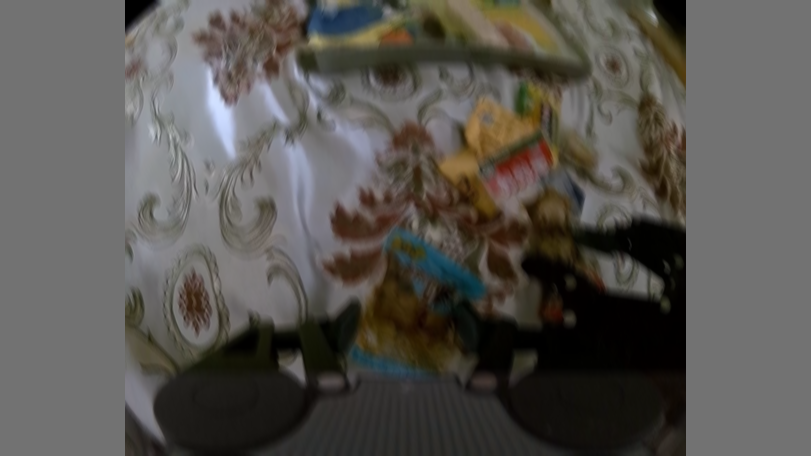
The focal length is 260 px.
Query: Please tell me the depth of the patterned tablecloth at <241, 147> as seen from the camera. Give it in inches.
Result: 6.9 in
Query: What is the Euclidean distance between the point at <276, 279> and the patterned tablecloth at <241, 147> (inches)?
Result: 4.8 in
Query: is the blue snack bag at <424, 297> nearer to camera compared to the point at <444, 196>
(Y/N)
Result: Y
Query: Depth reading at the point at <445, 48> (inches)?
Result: 7.8 in
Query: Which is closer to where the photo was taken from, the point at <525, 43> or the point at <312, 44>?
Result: the point at <312, 44>
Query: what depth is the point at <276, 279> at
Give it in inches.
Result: 5.8 in
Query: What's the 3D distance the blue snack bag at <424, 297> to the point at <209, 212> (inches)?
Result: 6.8 in
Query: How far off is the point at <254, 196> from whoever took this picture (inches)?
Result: 6.6 in
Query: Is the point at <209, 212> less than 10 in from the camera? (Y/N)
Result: Y
